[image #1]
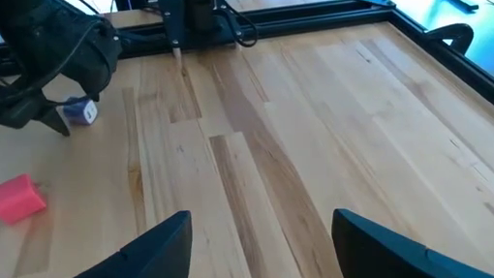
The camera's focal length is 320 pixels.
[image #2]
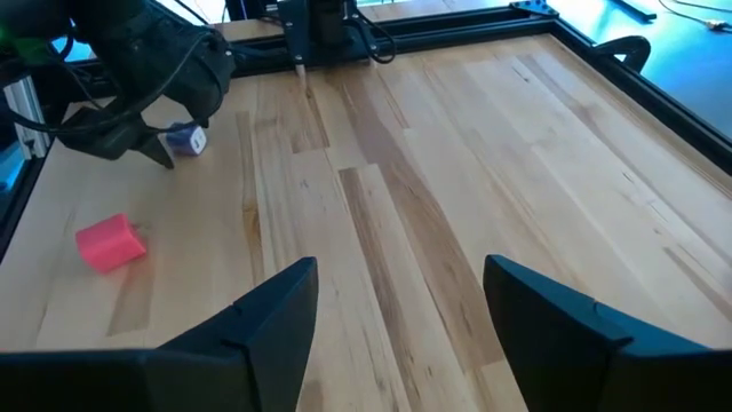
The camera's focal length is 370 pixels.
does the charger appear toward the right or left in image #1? left
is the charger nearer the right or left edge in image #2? left
